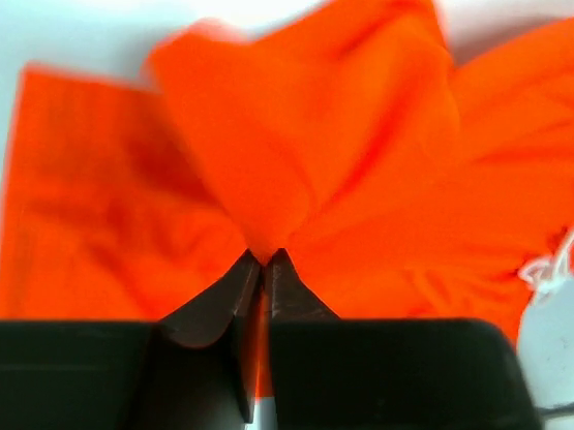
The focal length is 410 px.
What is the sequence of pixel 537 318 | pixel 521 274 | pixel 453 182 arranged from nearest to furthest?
pixel 453 182, pixel 521 274, pixel 537 318

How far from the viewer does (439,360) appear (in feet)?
0.104

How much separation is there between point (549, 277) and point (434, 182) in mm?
182

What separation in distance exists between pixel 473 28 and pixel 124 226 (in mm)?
265

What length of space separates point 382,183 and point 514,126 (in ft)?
0.372

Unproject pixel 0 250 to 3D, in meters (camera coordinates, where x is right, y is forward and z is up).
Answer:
(-0.177, 0.245, -0.022)

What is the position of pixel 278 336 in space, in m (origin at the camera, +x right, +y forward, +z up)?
(-0.001, 0.033, -0.010)

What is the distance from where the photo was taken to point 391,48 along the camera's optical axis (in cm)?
24.3

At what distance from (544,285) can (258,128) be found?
329 mm

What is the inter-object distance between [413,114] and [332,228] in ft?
0.317

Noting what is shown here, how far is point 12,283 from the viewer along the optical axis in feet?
0.840

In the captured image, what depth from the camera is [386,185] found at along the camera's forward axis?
0.283 m

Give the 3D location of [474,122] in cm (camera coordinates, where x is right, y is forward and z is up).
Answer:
(13.2, 28.6, 6.5)

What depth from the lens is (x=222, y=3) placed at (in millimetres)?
218

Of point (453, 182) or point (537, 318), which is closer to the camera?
point (453, 182)

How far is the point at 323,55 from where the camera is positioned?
0.789 ft

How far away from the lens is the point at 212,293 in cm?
9.8

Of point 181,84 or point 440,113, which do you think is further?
point 440,113

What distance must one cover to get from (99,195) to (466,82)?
249 millimetres

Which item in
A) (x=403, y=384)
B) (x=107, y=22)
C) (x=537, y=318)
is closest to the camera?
(x=403, y=384)

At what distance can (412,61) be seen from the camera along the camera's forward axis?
0.249 meters

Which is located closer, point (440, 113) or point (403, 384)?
point (403, 384)

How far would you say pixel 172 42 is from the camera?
21.8cm
